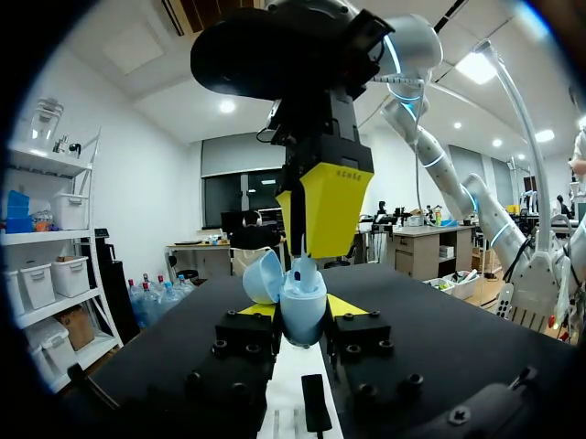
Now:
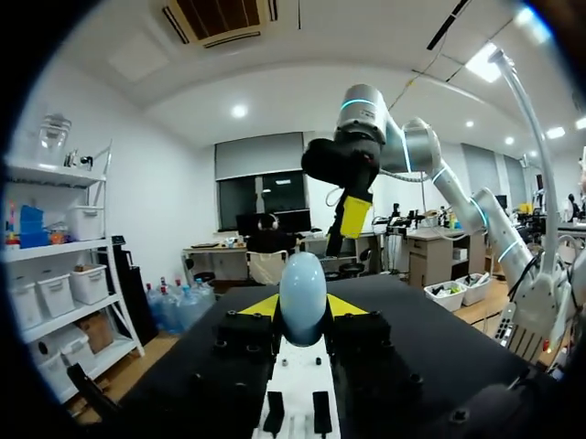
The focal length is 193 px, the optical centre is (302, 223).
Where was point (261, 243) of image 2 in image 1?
[245, 240]
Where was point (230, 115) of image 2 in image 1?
[218, 111]
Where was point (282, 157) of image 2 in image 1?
[268, 155]
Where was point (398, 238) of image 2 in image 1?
[384, 236]
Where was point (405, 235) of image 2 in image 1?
[391, 232]
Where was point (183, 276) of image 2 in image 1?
[166, 273]
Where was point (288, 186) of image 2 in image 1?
[273, 186]
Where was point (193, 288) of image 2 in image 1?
[175, 285]
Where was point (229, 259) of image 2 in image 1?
[212, 257]
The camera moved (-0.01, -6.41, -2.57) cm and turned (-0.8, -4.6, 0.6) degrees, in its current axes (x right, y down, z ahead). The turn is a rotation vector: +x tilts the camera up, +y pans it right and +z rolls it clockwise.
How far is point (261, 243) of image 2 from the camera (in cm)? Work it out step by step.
Match in image 1: (245, 240)
Lens distortion: small
Without the rotation = (245, 240) rotated by (0.8, 4.6, -0.6) degrees = (262, 237)
Disparity in y = 237 − 243 = -6 px, too small to triangulate
Depth by eye ≈ 197.1 cm
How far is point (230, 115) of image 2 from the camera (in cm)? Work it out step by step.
Match in image 1: (218, 111)
Lens distortion: too large to triangulate
Depth by eye ≈ 217.3 cm
